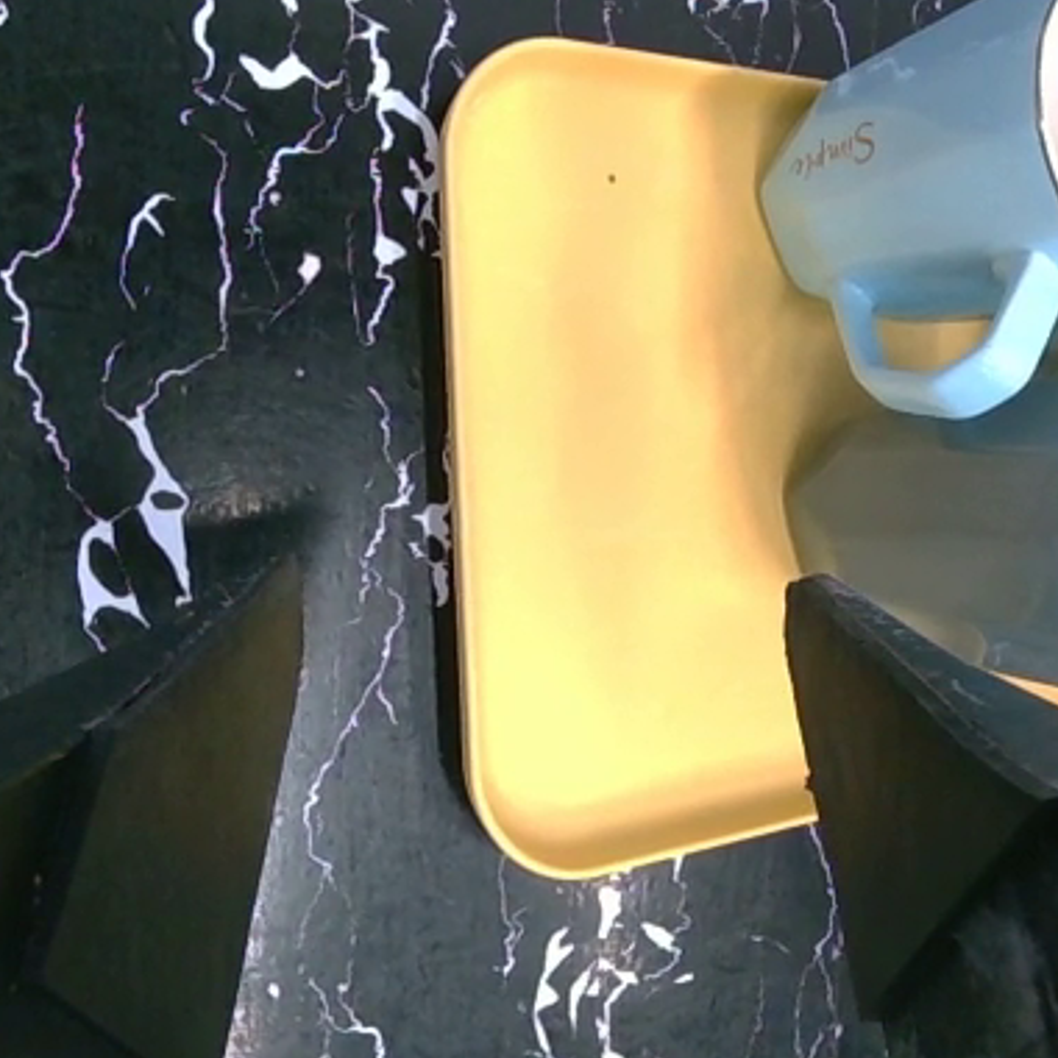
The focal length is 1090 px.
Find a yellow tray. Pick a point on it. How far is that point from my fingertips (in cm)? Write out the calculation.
Where the fingertips would meet: pixel (549, 599), depth ≈ 14.9 cm
Yellow tray: pixel (644, 371), depth ≈ 30.6 cm
Forward = object depth − fingertip depth = 30.6 − 14.9 = 15.7 cm
Right of the fingertips ≈ 2.5 cm
Down from the fingertips ≈ -4.4 cm
Total distance = √(forward² + right² + down²) = √(15.7² + 2.5² + (-4.4)²) = 16.5 cm
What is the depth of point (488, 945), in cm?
28.5
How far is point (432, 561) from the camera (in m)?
0.280
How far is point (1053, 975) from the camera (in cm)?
7.2
